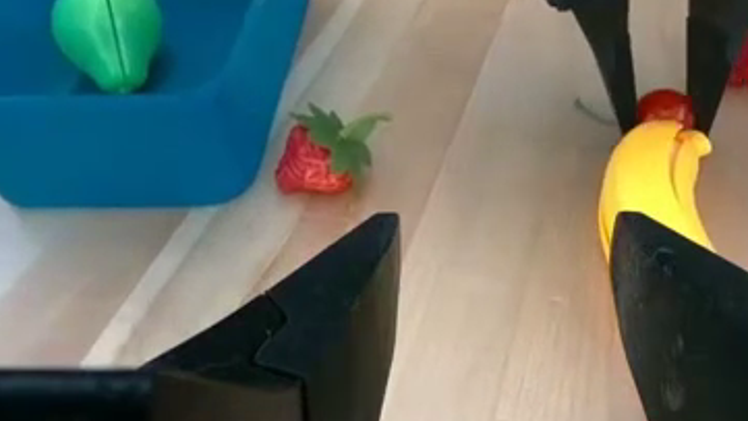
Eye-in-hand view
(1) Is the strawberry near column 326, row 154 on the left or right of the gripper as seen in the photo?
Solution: left
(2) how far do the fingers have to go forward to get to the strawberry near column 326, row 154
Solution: ~14.6 centimeters
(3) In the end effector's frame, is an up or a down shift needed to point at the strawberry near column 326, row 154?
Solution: down
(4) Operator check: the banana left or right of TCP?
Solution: right
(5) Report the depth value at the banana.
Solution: ~24.1 centimeters
